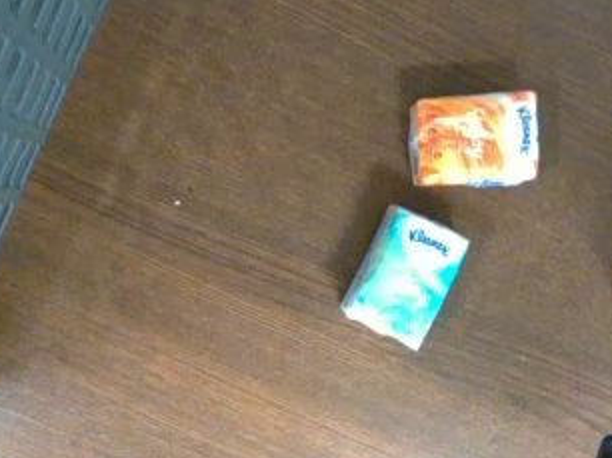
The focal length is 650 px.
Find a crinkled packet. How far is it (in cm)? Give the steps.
Position in the image: (409, 269)
Edge pixels: (378, 332), (432, 223)
Size in the image = sqrt((432 - 378)**2 + (332 - 223)**2) = 122 px
Real size ~ 7.4 cm
Depth = focal length * real size / size in the image = 650 * 7.4 / 122 = 39.4 cm
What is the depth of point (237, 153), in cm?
41.6
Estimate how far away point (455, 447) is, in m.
0.427
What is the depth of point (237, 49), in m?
0.414
